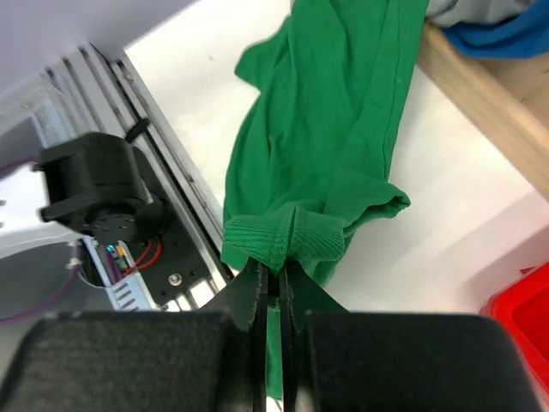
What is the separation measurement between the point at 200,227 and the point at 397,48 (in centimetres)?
30.2

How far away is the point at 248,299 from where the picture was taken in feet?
0.283

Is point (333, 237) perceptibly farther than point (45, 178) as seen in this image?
No

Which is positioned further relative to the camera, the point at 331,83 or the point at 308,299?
the point at 331,83

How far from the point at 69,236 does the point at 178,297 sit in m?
0.133

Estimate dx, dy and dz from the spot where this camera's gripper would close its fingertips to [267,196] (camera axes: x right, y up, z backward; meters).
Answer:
(-0.010, 0.034, -0.228)

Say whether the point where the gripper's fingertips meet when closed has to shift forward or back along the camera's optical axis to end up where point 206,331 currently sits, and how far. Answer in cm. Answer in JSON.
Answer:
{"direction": "back", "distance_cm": 11.6}

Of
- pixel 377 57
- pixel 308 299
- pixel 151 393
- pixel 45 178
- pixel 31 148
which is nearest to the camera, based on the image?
pixel 151 393

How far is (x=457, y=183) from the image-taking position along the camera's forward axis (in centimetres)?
36.5

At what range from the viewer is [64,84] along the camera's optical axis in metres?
0.496

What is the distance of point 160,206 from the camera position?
38.2 centimetres

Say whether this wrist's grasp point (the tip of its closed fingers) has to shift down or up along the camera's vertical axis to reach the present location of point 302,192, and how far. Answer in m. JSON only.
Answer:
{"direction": "up", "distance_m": 0.039}

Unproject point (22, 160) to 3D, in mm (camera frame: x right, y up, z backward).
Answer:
(-364, 70, -474)

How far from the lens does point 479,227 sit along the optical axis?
35.0 centimetres

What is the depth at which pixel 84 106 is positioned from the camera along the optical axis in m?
0.478

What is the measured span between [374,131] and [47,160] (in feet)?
1.053

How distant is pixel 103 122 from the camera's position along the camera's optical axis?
0.466 metres

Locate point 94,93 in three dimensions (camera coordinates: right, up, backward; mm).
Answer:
(-267, 170, -484)

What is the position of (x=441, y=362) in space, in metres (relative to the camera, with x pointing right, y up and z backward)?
(0.015, -0.014, -0.031)

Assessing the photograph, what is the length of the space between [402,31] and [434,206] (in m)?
0.191

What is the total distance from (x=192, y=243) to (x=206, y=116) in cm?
17.0

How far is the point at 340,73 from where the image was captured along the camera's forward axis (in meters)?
0.400

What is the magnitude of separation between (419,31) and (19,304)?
0.560m

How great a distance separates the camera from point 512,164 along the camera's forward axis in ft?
1.181

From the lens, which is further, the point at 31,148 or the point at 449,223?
the point at 31,148

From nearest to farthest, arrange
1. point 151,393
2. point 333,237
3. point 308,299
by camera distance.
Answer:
point 151,393
point 308,299
point 333,237

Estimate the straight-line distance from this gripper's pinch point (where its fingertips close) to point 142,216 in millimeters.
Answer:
229
